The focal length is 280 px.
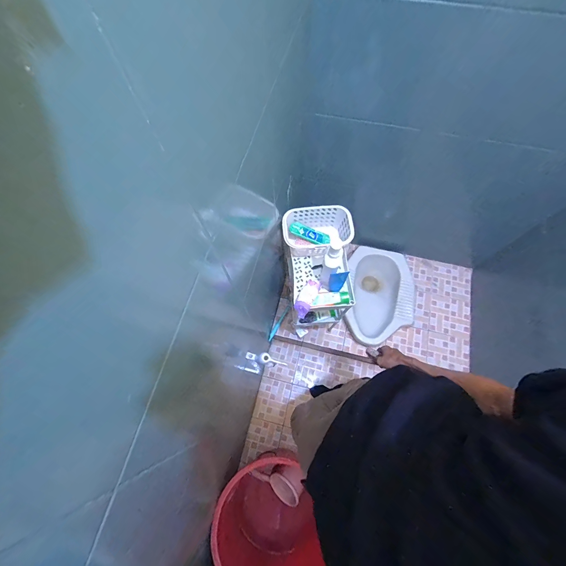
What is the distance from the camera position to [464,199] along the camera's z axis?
123.6 cm

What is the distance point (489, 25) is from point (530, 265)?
3.800ft

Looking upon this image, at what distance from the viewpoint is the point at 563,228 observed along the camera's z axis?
1.148 metres

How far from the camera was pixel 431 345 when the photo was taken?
1.389 metres

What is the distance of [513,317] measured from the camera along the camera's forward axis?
142.4cm

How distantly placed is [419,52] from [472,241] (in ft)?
3.232

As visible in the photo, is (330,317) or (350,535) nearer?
(350,535)

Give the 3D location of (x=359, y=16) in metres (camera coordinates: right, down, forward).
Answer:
(0.191, -0.664, 0.687)

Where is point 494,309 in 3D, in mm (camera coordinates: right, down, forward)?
(1116, 142, 1453)

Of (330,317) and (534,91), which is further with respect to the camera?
(330,317)

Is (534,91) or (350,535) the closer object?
(350,535)

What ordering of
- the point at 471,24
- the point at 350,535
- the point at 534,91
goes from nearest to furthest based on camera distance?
the point at 350,535
the point at 471,24
the point at 534,91

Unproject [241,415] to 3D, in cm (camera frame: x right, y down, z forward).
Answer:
(-21.1, 68.0, 141.6)

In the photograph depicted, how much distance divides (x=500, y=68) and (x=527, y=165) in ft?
1.202

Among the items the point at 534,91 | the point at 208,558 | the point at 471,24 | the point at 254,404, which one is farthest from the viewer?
the point at 254,404

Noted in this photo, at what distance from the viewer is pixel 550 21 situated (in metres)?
0.600

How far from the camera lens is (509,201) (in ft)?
3.718

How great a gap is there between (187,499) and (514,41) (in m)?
1.728

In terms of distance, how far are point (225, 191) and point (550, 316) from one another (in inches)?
62.29

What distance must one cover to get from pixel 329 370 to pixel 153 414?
34.28 inches

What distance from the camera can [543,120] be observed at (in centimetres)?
80.5

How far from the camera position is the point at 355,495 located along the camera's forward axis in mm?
415

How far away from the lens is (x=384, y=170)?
1183 mm
